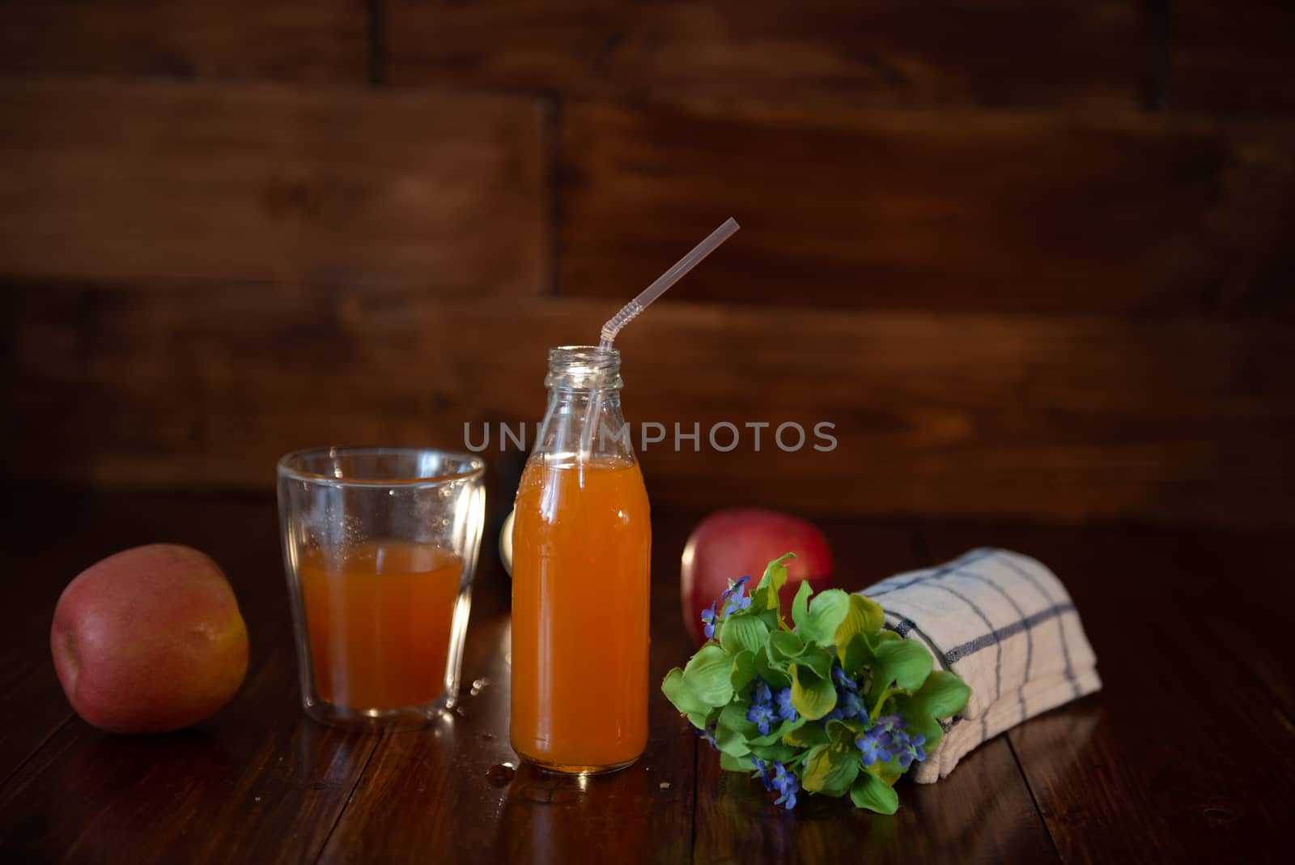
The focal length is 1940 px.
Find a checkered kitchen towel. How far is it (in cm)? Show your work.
Location: (992, 642)
Endpoints: (938, 568), (1039, 713)
Size in the image = √((1039 - 938)² + (713 - 568)²) = 177 px
Actual size ≈ 7.6 cm
Depth = focal length × actual size / size in the image = 1940 × 7.6 / 177 = 83.3 cm
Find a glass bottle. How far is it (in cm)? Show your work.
Location: (580, 575)
Endpoints: (580, 769), (584, 346)
Size in the image = √((584 - 580)² + (769 - 346)²) = 423 px
Actual size ≈ 16.4 cm
Depth = focal length × actual size / size in the image = 1940 × 16.4 / 423 = 75.2 cm
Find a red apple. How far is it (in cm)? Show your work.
Location: (148, 640)
Endpoints: (57, 671), (236, 609)
Size in the image = √((236 - 57)² + (671 - 609)²) = 189 px
Actual size ≈ 7.7 cm
Depth = focal length × actual size / size in the image = 1940 × 7.7 / 189 = 79.0 cm
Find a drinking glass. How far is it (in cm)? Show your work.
Location: (380, 577)
Endpoints: (377, 728), (382, 448)
Size in the image = √((382 - 377)² + (728 - 448)²) = 280 px
Actual size ≈ 11.7 cm
Depth = focal length × actual size / size in the image = 1940 × 11.7 / 280 = 81.1 cm
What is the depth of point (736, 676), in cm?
72.7
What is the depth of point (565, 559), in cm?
74.6
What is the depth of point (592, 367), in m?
0.737
